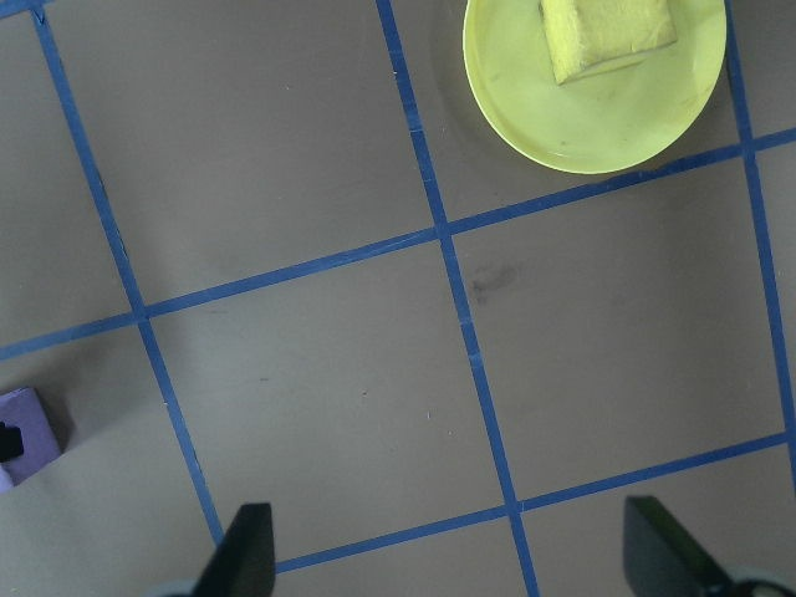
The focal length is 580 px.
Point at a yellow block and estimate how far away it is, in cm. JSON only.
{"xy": [610, 31], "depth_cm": 35.9}
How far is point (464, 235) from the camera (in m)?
0.442
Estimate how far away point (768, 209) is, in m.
0.441
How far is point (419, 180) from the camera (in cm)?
43.4
